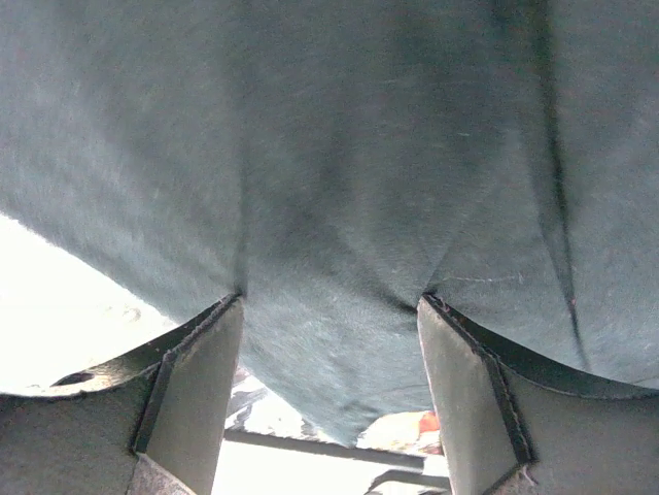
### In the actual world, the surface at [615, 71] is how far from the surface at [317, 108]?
6.6cm

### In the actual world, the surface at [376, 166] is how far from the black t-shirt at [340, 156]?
1.0cm

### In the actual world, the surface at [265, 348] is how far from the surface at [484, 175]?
11.9cm

